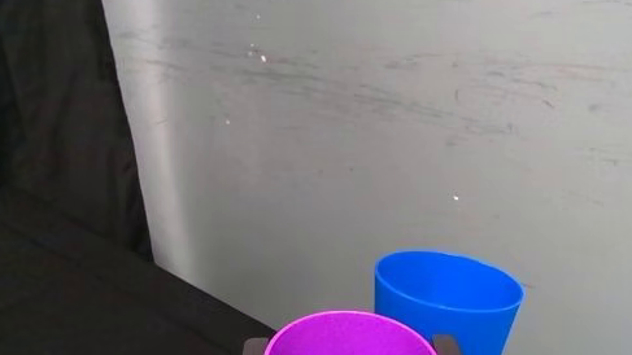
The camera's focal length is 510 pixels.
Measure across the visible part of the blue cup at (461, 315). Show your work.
True size ≈ 5.9 cm
Endpoints: (376, 283), (508, 333)
Size in pixels = √((508 − 376)² + (333 − 283)²) = 141 px
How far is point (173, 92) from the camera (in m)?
0.923
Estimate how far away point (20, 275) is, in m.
0.545
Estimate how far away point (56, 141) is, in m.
0.843
